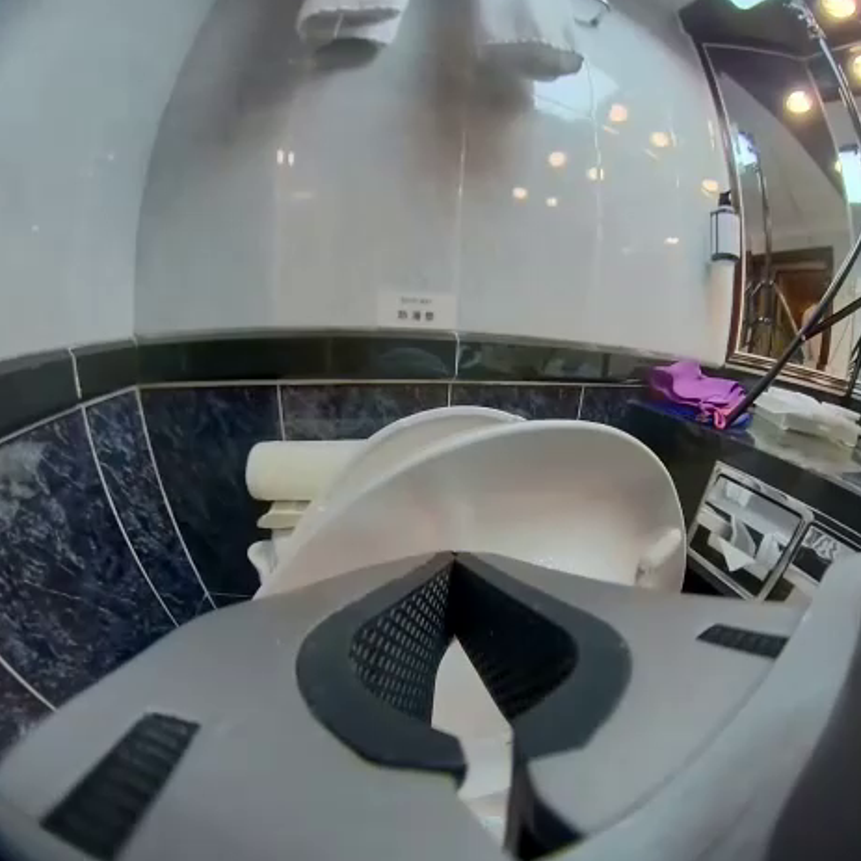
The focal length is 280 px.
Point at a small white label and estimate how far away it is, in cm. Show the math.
Pixel: (400, 311)
Edge pixels: (377, 307), (453, 312)
Span in the image = √((453 - 377)² + (312 - 307)²) = 76 px
Actual span ≈ 9.9 cm
Depth = focal length · actual span / span in the image = 280 · 9.9 / 76 = 36.5 cm
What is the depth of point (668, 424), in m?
0.405
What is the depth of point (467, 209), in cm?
32.8
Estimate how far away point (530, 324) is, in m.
0.394
